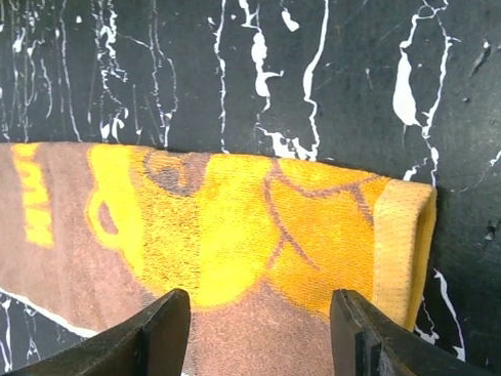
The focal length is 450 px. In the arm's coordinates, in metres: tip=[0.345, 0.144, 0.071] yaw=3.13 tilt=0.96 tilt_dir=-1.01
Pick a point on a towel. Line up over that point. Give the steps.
Towel: at (79, 225)
Going straight down, the gripper lands at: (330, 276)
Error right in the image ≈ -0.191 m
Error up in the image ≈ 0.013 m
Image right, in the arm's axes = (cos(yaw), sin(yaw)) = (cos(3.13), sin(3.13)) = (-1.000, 0.012)
Image up, in the arm's axes = (-sin(yaw), cos(yaw)) = (-0.012, -1.000)
Move = error right * image right + error up * image up = -0.191 * (-1.000, 0.012) + 0.013 * (-0.012, -1.000) = (0.191, -0.015) m
Goal = tip + move = (0.345, 0.144) + (0.191, -0.015) = (0.536, 0.129) m
Distance to move = sqrt(0.191^2 + (-0.015)^2) = 0.192 m
Already lined up (within 0.02 m)? 0.192 >= 0.02, so no
